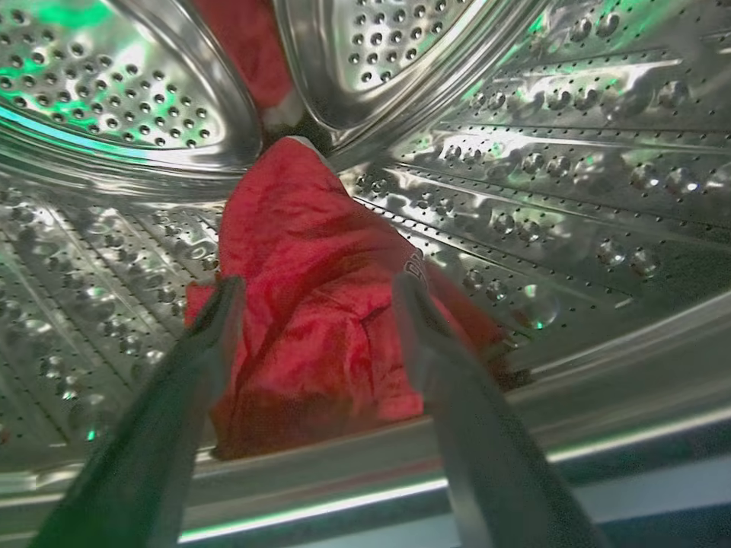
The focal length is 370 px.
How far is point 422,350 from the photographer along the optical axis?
3.35 inches

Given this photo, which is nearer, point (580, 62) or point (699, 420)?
point (699, 420)

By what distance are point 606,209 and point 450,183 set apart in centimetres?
10.4

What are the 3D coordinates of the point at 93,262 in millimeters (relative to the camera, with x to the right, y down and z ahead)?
(-193, -8, 245)

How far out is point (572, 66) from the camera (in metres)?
0.258

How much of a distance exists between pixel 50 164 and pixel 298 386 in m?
0.254

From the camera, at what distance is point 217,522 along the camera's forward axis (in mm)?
141

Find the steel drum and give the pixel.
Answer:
(69,92)

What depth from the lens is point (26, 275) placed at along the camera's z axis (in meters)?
0.216

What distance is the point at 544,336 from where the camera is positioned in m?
0.221

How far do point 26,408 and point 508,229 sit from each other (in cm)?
30.7

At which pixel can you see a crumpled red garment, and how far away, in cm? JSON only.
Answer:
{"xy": [298, 206], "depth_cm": 25.3}

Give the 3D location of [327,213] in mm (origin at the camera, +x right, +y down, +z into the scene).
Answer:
(-26, -41, 249)

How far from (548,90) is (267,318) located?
0.246m

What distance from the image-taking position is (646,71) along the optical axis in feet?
0.717

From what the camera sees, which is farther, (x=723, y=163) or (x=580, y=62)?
(x=580, y=62)

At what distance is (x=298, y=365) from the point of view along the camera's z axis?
189mm

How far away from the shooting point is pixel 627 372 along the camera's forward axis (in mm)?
130

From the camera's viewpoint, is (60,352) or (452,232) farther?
(452,232)
